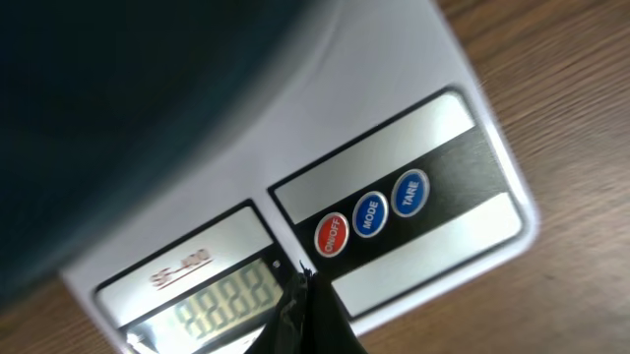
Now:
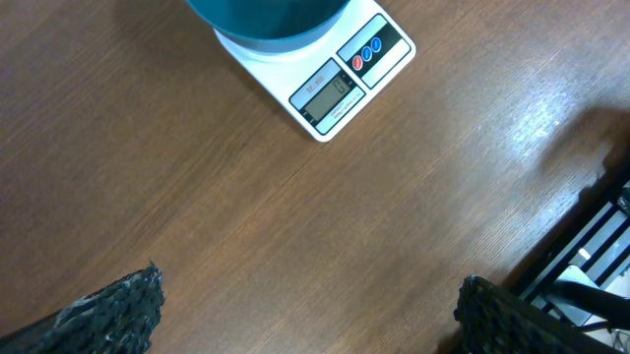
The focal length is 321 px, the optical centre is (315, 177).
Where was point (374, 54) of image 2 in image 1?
[395, 222]
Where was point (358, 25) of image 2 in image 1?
[372, 112]
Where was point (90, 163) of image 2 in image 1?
out of view
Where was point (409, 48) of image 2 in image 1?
[517, 229]
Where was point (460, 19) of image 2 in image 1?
out of view
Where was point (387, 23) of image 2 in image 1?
[472, 130]
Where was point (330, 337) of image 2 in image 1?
out of view
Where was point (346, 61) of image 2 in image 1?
[298, 223]
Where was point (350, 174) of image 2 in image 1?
out of view
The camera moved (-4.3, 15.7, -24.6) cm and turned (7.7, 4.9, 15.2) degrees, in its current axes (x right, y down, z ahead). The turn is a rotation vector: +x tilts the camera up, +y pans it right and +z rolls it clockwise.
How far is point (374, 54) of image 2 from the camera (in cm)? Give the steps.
Match in image 1: (395, 222)
Lens distortion: small
With the camera's turn undone = (395, 222) rotated by (-7.7, -4.9, -15.2) degrees = (383, 246)
Disparity in y = 246 - 54 = 192 px
Pixels from centre = 246 - 177 = 69 px
Depth = (focal length * move down - pixels from centre * move ahead) / disparity = (321 * 15.7 - 69 * (-24.6)) / 192 = (5039.7 - (-1697.4)) / 192 = 6737.1 / 192 = 35.1 cm
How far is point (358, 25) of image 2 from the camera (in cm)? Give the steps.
Match in image 1: (372, 112)
Lens distortion: small
With the camera's turn undone = (372, 112) rotated by (-7.7, -4.9, -15.2) degrees = (331, 147)
Disparity in y = 147 - 25 = 122 px
Pixels from centre = 147 - 177 = -30 px
Depth = (focal length * move down - pixels from centre * move ahead) / disparity = (321 * 15.7 - (-30) * (-24.6)) / 122 = (5039.7 - 738) / 122 = 4301.7 / 122 = 35.3 cm
